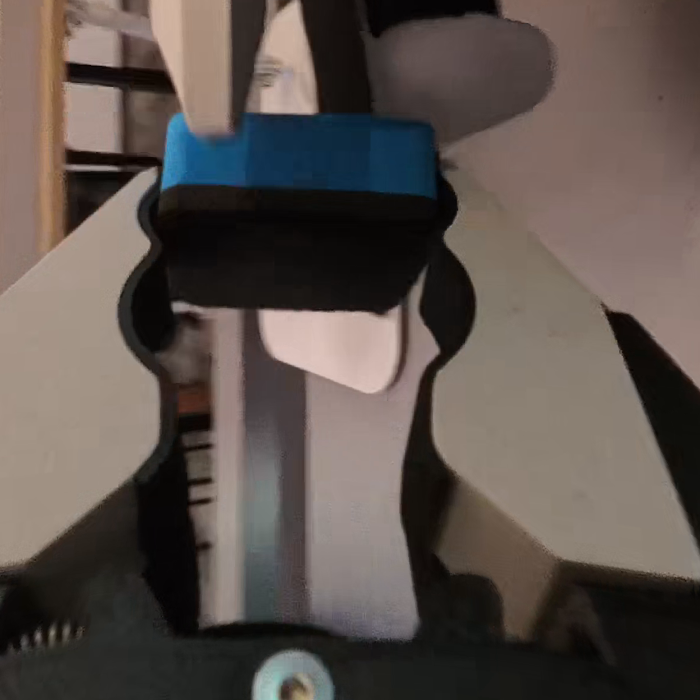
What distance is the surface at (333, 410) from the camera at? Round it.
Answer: Around 15 in.
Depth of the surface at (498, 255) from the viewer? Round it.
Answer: The camera is 4 in from the surface at (498, 255).
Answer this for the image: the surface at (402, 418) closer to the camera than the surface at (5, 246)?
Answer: No.
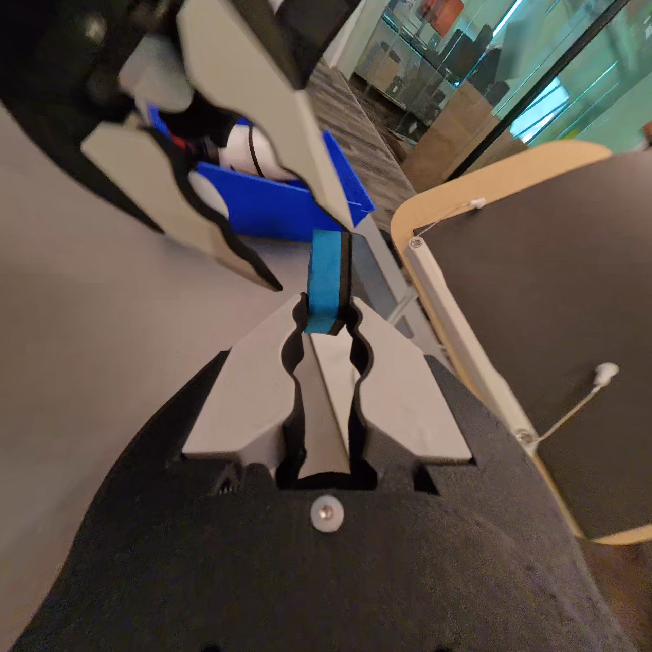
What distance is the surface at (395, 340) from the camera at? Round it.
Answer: Around 4 in.
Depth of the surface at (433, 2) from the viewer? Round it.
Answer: The camera is 145 in from the surface at (433, 2).
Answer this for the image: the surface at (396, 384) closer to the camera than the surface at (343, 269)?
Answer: Yes.
